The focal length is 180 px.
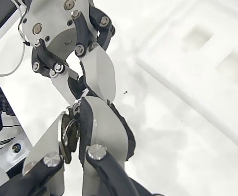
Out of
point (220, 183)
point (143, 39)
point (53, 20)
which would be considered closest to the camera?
point (53, 20)

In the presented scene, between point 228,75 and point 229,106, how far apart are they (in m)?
0.060

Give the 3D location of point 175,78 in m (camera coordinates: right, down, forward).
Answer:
(0.110, -0.040, 0.392)

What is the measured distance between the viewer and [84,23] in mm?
157

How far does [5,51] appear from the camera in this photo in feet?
1.862

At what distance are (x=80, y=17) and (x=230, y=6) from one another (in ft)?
1.223

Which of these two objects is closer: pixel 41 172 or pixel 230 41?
pixel 41 172

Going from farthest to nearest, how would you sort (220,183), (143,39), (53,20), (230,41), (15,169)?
(15,169), (143,39), (230,41), (220,183), (53,20)

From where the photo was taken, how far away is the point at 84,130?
105 mm

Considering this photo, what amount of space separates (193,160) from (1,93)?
694 millimetres

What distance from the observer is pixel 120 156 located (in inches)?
3.76

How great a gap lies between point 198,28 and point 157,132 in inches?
9.25

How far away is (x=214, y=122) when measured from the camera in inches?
14.76

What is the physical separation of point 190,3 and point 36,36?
376 millimetres

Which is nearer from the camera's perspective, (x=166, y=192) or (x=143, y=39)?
(x=166, y=192)

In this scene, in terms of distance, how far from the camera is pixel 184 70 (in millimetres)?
395

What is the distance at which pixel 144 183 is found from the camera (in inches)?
15.20

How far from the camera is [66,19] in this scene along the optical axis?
0.164 m

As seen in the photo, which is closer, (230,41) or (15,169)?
(230,41)

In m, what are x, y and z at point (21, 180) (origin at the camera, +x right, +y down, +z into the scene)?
(-0.041, 0.036, 0.066)

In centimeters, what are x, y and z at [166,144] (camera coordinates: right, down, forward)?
(9.8, 10.0, 39.8)

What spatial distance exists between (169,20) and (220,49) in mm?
120

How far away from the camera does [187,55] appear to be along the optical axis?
1.322 feet
